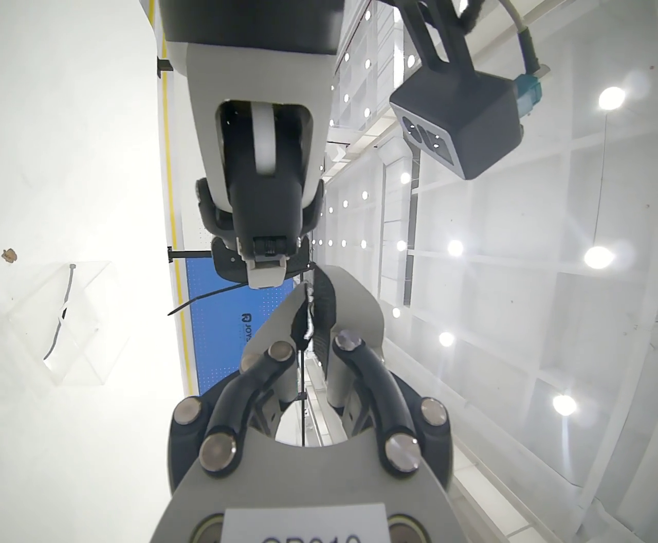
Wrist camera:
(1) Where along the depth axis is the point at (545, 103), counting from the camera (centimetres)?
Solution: approximately 268.3 centimetres
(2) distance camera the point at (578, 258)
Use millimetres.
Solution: approximately 2502 millimetres
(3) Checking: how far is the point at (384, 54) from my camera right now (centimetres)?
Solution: approximately 442.4 centimetres
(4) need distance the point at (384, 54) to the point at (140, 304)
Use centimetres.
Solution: approximately 587.3 centimetres
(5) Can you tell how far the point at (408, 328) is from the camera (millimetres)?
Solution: approximately 5026 millimetres
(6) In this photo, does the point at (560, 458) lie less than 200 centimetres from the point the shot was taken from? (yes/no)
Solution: no
